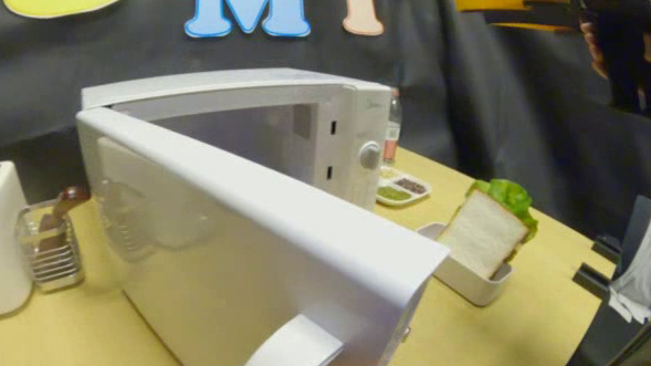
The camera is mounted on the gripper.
Taking depth into account, point <394, 305> and point <356, 170> are 47.8 centimetres apart.
In camera coordinates, point <58, 332> has a depth of 28.8 centimetres.
The depth of point <481, 332> is 40.0 centimetres.
